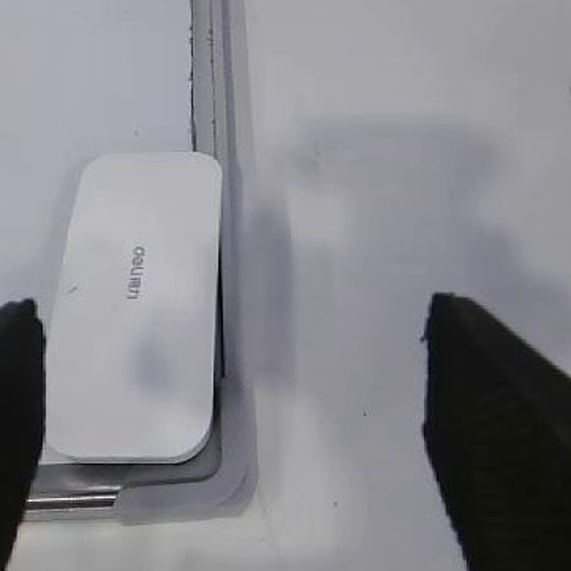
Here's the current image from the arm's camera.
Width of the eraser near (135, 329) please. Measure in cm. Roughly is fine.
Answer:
6 cm.
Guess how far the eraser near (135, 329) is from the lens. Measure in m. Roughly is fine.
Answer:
0.28 m.
